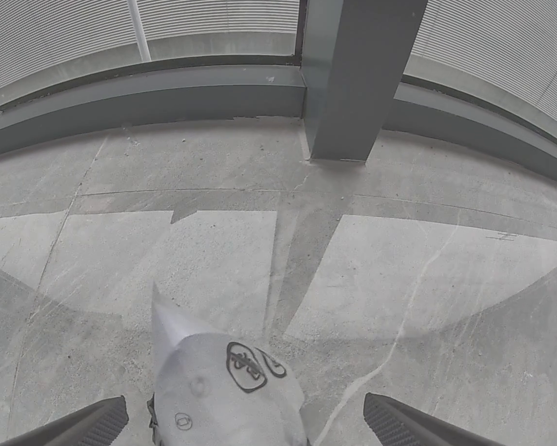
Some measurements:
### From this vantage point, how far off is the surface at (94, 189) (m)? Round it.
0.24 metres

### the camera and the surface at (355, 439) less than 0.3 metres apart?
Yes

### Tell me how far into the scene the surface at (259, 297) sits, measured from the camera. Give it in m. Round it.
0.19 metres

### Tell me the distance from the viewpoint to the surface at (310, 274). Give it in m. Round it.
0.21 metres

